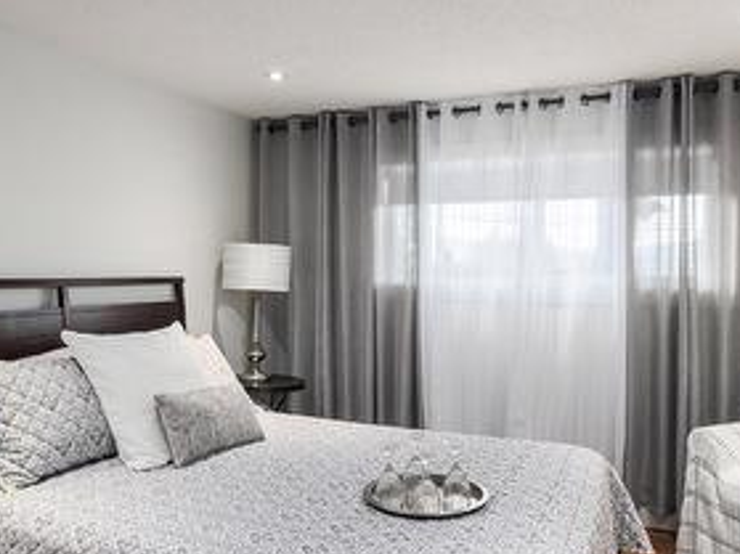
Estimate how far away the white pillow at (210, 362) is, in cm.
337.5
